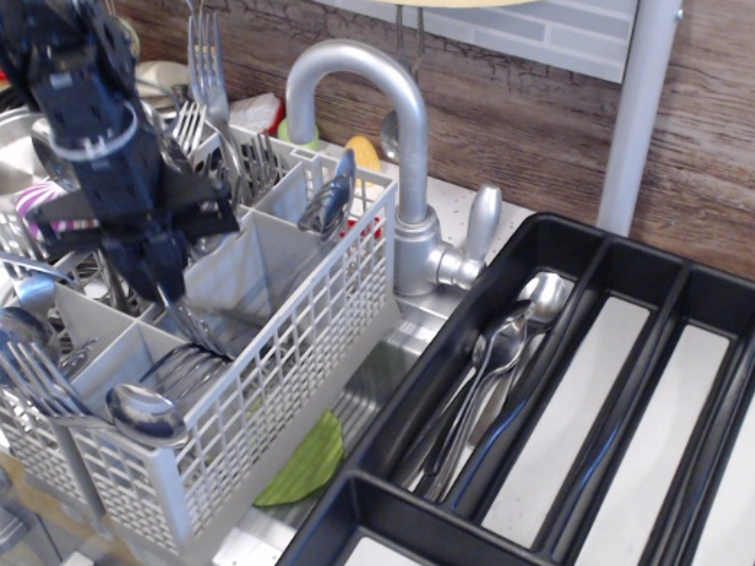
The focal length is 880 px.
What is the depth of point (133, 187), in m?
0.418
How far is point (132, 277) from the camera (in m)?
0.461
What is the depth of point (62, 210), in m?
0.435
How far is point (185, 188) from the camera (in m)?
0.438
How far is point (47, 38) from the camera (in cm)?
39.1
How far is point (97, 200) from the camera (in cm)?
42.3
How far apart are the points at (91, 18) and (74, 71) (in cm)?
2.9
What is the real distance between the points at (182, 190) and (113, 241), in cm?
4.4
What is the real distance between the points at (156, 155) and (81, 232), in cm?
5.5
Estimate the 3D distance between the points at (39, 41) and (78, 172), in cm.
5.9
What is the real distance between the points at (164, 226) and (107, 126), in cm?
6.5
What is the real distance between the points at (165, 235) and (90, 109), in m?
0.078
